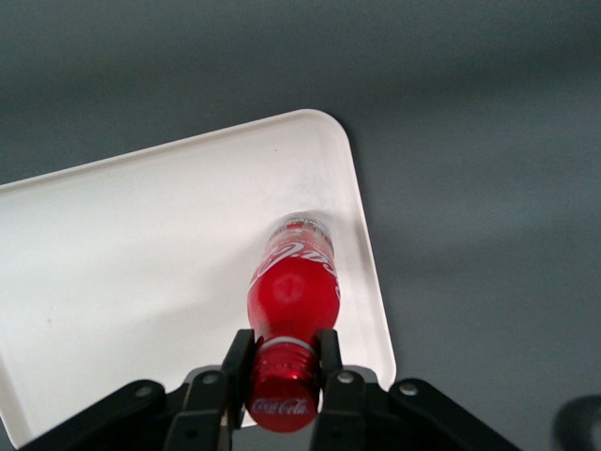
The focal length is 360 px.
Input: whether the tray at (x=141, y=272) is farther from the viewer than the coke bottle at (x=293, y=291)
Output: Yes.
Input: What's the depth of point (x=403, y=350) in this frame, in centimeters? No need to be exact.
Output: 33
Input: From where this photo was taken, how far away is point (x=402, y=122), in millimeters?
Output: 299
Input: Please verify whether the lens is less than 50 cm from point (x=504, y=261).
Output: Yes.
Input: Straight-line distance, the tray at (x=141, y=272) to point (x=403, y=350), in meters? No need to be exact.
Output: 0.25
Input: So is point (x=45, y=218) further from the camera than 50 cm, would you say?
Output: No.
